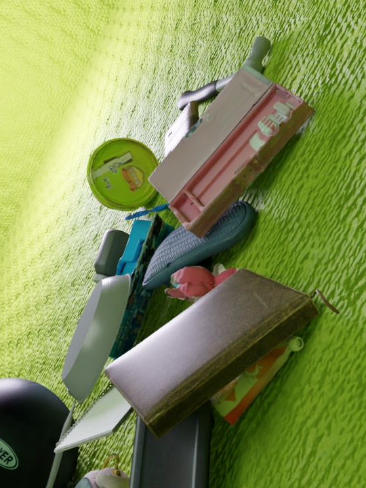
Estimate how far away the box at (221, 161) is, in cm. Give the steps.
Edges: (285, 87), (173, 213)
Real size ≈ 23.9 cm
Size in the image = √((285 - 173)² + (213 - 87)²) = 169 px
Focal length ≈ 620 px
Distance from the camera = focal length · real size / size in the image = 620 · 23.9 / 169 = 87.7 cm
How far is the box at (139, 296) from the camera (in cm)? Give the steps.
Edges: (155, 214), (110, 357)
Real size ≈ 25.1 cm
Size in the image = √((155 - 110)² + (357 - 214)²) = 150 px
Distance from the camera = focal length · real size / size in the image = 620 · 25.1 / 150 = 103.7 cm
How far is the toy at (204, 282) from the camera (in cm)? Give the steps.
Edges: (165, 291), (237, 269)
Real size ≈ 10.1 cm
Size in the image = √((237 - 165)² + (291 - 269)²) = 75 px
Distance from the camera = focal length · real size / size in the image = 620 · 10.1 / 75 = 83.5 cm
